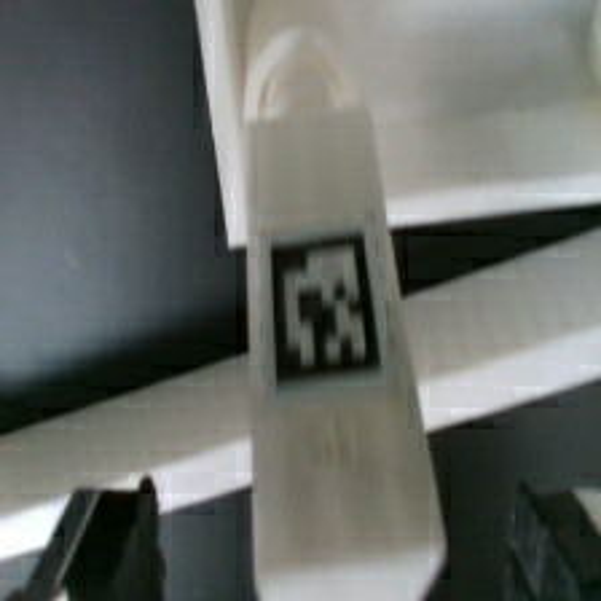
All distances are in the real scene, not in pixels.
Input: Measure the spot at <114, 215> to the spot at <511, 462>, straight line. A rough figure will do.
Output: Just about 240 mm.
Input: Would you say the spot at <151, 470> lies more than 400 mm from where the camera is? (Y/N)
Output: N
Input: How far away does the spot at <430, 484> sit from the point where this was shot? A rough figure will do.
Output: Looks like 72 mm.
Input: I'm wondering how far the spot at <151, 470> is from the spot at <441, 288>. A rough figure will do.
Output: Roughly 141 mm.
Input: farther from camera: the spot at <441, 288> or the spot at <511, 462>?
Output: I'd go with the spot at <511, 462>.
